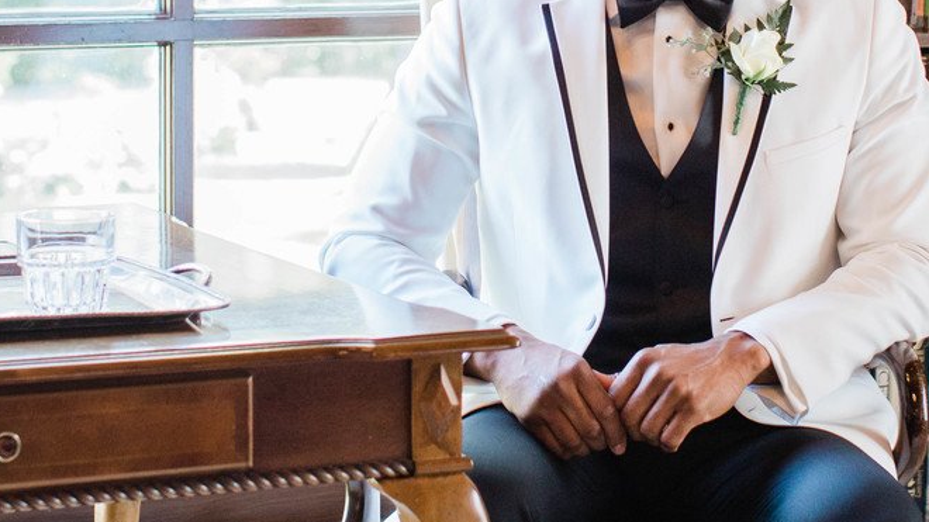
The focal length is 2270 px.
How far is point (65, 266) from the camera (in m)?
2.15
